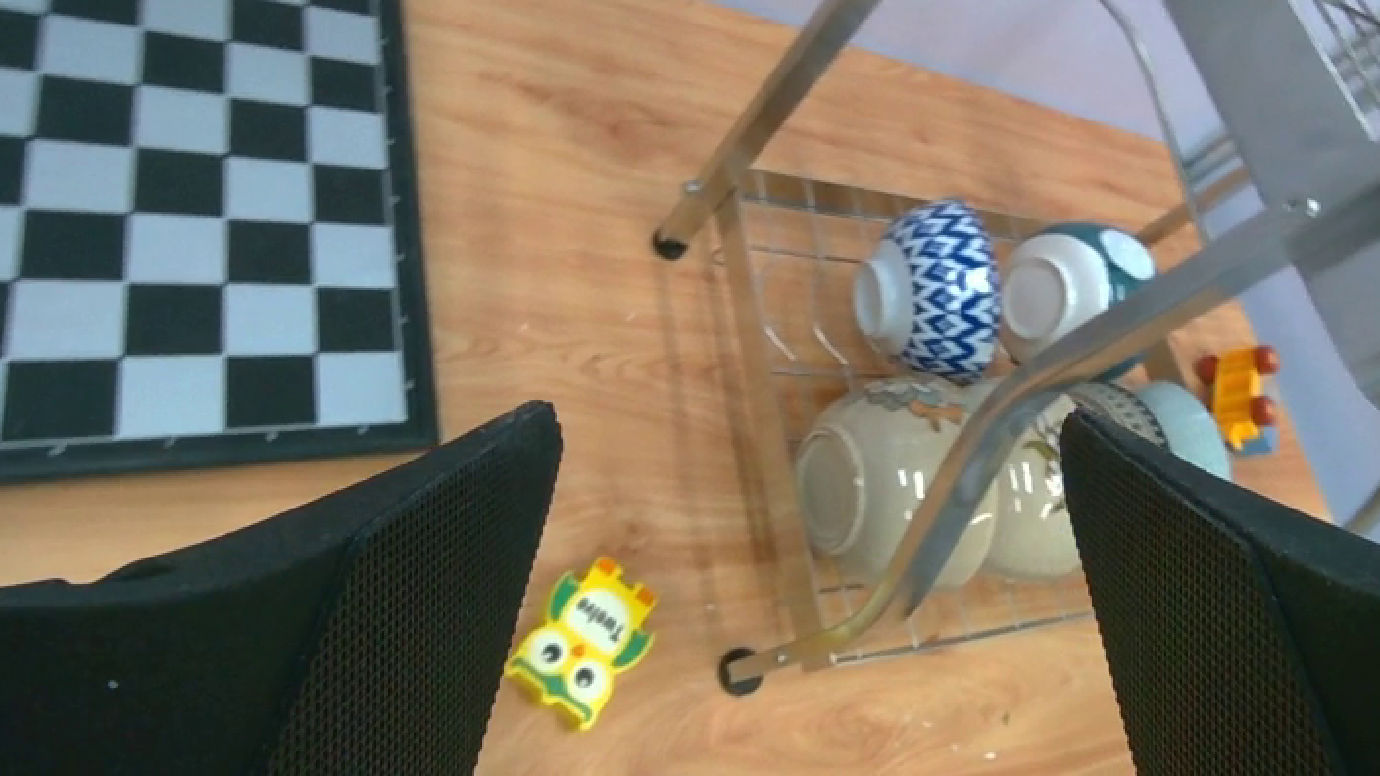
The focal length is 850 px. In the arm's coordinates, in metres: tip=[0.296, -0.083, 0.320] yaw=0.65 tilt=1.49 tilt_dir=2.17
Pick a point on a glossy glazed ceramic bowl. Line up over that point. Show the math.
Glossy glazed ceramic bowl: pixel (924, 287)
Where the gripper would land: (478, 691)
Offset right in the image: about 0.174 m
Offset up in the image: about 0.213 m
Image right, in the arm's axes = (cos(yaw), sin(yaw)) = (cos(0.65), sin(0.65)) = (0.796, 0.605)
Image up, in the arm's axes = (-sin(yaw), cos(yaw)) = (-0.605, 0.796)
Move = offset right * image right + offset up * image up = 0.174 * (0.796, 0.605) + 0.213 * (-0.605, 0.796) = (0.010, 0.275) m
New position = tip + move = (0.296, -0.083) + (0.010, 0.275) = (0.306, 0.192) m
Length of the move = sqrt(0.010^2 + 0.275^2) = 0.275 m
Lined up before the move (within 0.02 m)? 0.275 >= 0.02, so no
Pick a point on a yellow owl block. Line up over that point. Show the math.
Yellow owl block: pixel (589, 643)
Where the gripper would land: (478, 691)
Offset right in the image: about 0.044 m
Offset up in the image: about 0.026 m
Image right, in the arm's axes = (cos(yaw), sin(yaw)) = (cos(0.65), sin(0.65)) = (0.796, 0.605)
Image up, in the arm's axes = (-sin(yaw), cos(yaw)) = (-0.605, 0.796)
Move = offset right * image right + offset up * image up = 0.044 * (0.796, 0.605) + 0.026 * (-0.605, 0.796) = (0.019, 0.047) m
New position = tip + move = (0.296, -0.083) + (0.019, 0.047) = (0.315, -0.036) m
Length of the move = sqrt(0.019^2 + 0.047^2) = 0.051 m
Lined up before the move (within 0.02 m)? 0.051 >= 0.02, so no
